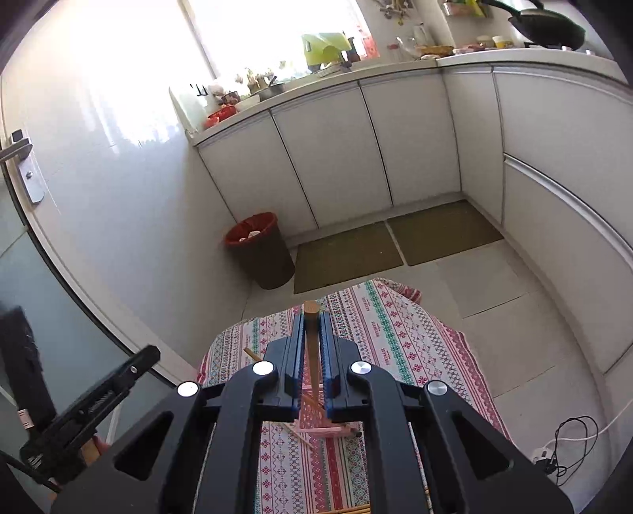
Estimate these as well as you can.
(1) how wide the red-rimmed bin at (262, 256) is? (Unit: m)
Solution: 0.229m
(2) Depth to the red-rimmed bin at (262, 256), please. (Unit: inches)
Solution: 41.0in
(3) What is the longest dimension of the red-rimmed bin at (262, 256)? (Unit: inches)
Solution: 14.5in
